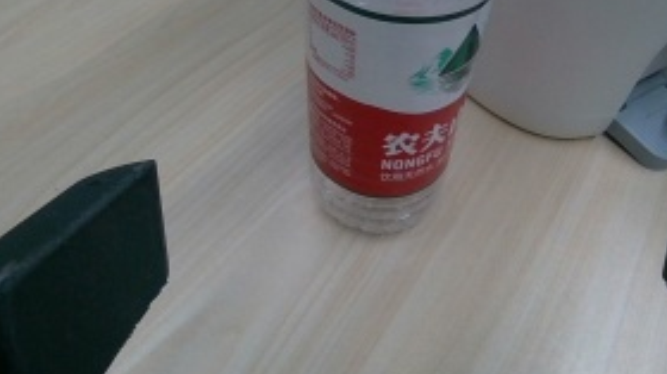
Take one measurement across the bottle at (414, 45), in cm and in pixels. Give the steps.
Physical size ~ 5.6 cm
Opposite edges: (308, 45), (477, 45)
Apparent size = 477 - 308 = 169 px
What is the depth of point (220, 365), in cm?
20.3
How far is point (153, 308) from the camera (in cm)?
21.7
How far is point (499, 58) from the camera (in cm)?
27.1
